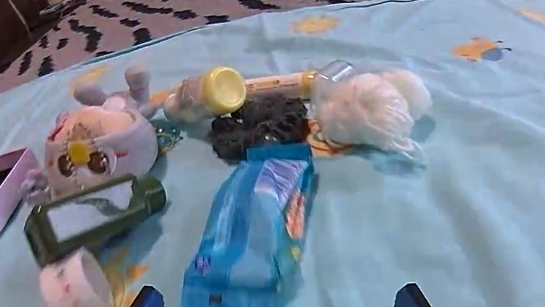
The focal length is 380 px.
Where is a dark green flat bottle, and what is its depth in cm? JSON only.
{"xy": [93, 216], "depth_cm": 17.0}
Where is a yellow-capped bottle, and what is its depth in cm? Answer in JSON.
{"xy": [209, 93], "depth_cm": 22.5}
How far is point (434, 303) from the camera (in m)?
0.13
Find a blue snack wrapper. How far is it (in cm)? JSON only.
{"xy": [255, 235], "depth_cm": 15.9}
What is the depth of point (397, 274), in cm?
14.7
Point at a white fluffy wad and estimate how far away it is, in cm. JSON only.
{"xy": [369, 112], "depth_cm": 18.8}
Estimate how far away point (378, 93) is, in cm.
18.6
